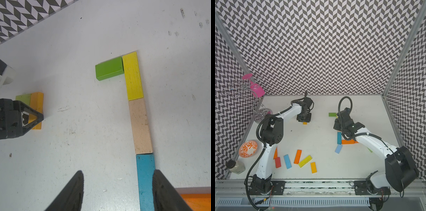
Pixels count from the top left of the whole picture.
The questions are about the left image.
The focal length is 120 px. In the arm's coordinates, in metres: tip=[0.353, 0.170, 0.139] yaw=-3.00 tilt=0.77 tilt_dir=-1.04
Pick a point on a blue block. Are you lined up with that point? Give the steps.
Blue block: at (146, 175)
Spot straight below the gripper: (136, 158)
Offset right in the image ~ 0.014 m
Offset up in the image ~ -0.022 m
Image right, in the arm's axes = (cos(yaw), sin(yaw)) = (cos(-3.00), sin(-3.00)) = (-0.990, -0.141)
Image up, in the arm's axes = (-sin(yaw), cos(yaw)) = (0.141, -0.990)
Move = offset right * image right + offset up * image up = 0.014 * (-0.990, -0.141) + (-0.022) * (0.141, -0.990) = (-0.017, 0.020) m
Goal = tip + move = (0.353, 0.170) + (-0.017, 0.020) = (0.336, 0.190) m
Length of the move = sqrt((-0.017)**2 + 0.020**2) = 0.026 m
Lined up (within 0.02 m)? 0.026 >= 0.02, so no
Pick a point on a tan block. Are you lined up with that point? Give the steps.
Tan block: at (140, 126)
Spot straight below the gripper: (136, 158)
Offset right in the image ~ 0.010 m
Offset up in the image ~ 0.049 m
Image right, in the arm's axes = (cos(yaw), sin(yaw)) = (cos(-3.00), sin(-3.00)) = (-0.990, -0.141)
Image up, in the arm's axes = (-sin(yaw), cos(yaw)) = (0.141, -0.990)
Move = offset right * image right + offset up * image up = 0.010 * (-0.990, -0.141) + 0.049 * (0.141, -0.990) = (-0.003, -0.050) m
Goal = tip + move = (0.353, 0.170) + (-0.003, -0.050) = (0.350, 0.120) m
Length of the move = sqrt((-0.003)**2 + (-0.050)**2) = 0.050 m
Lined up (within 0.02 m)? 0.050 >= 0.02, so no
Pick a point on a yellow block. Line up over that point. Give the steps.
Yellow block: at (132, 75)
Spot straight below the gripper: (136, 158)
Offset right in the image ~ 0.000 m
Offset up in the image ~ 0.137 m
Image right, in the arm's axes = (cos(yaw), sin(yaw)) = (cos(-3.00), sin(-3.00)) = (-0.990, -0.141)
Image up, in the arm's axes = (-sin(yaw), cos(yaw)) = (0.141, -0.990)
Move = offset right * image right + offset up * image up = 0.000 * (-0.990, -0.141) + 0.137 * (0.141, -0.990) = (0.019, -0.136) m
Goal = tip + move = (0.353, 0.170) + (0.019, -0.136) = (0.372, 0.034) m
Length of the move = sqrt(0.019**2 + (-0.136)**2) = 0.137 m
Already lined up (within 0.02 m)? 0.137 >= 0.02, so no
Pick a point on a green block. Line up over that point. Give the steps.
Green block: at (109, 68)
Spot straight below the gripper: (136, 158)
Offset right in the image ~ -0.045 m
Offset up in the image ~ 0.159 m
Image right, in the arm's axes = (cos(yaw), sin(yaw)) = (cos(-3.00), sin(-3.00)) = (-0.990, -0.141)
Image up, in the arm's axes = (-sin(yaw), cos(yaw)) = (0.141, -0.990)
Move = offset right * image right + offset up * image up = -0.045 * (-0.990, -0.141) + 0.159 * (0.141, -0.990) = (0.067, -0.151) m
Goal = tip + move = (0.353, 0.170) + (0.067, -0.151) = (0.420, 0.019) m
Length of the move = sqrt(0.067**2 + (-0.151)**2) = 0.165 m
Already lined up (within 0.02 m)? 0.165 >= 0.02, so no
